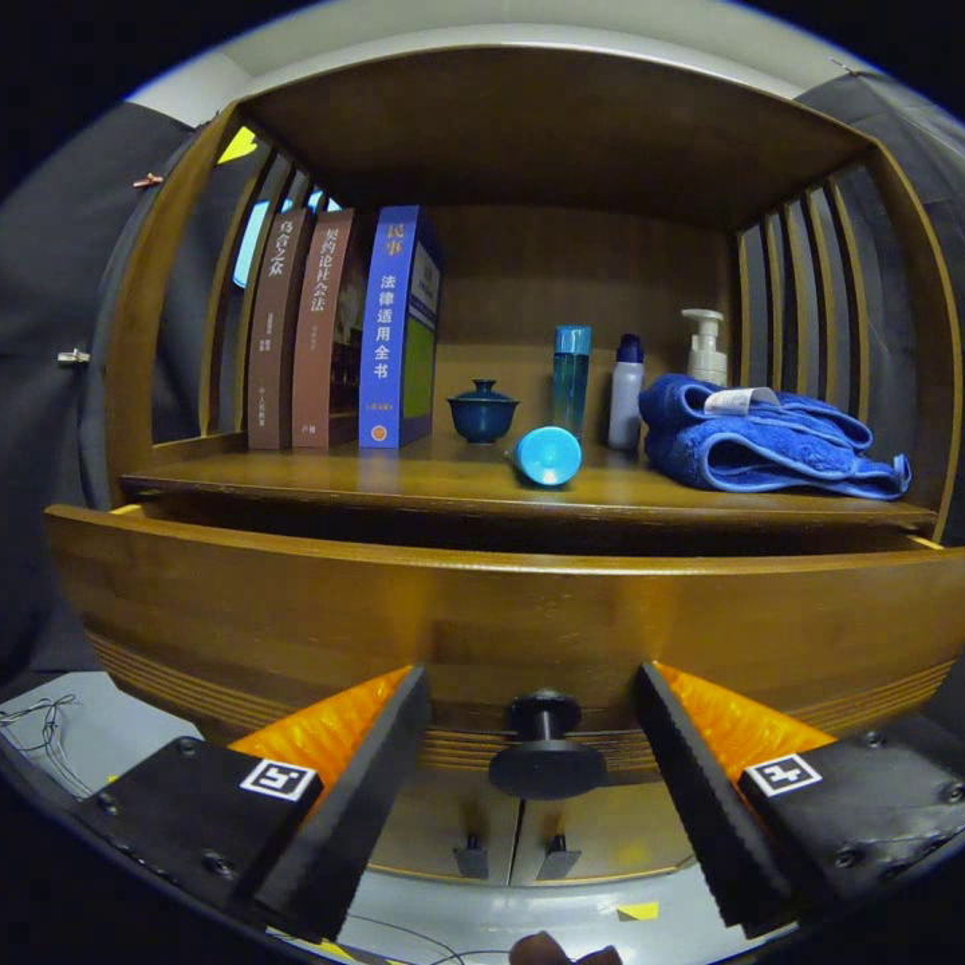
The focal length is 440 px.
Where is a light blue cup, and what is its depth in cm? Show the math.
Pixel: (547, 456)
Edge pixels: (516, 443), (579, 468)
Size in the image = √((579 − 516)² + (468 − 443)²) = 68 px
Actual size ≈ 3.6 cm
Distance from the camera = focal length × actual size ÷ size in the image = 440 × 3.6 ÷ 68 = 23.3 cm
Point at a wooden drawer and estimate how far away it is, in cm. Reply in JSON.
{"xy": [523, 609], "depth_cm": 13.5}
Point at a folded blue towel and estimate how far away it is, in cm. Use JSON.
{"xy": [763, 440], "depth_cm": 23.8}
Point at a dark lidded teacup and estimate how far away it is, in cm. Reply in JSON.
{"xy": [483, 412], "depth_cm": 41.0}
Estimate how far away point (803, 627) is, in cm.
14.3
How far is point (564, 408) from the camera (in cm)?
44.6
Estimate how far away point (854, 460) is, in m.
0.234
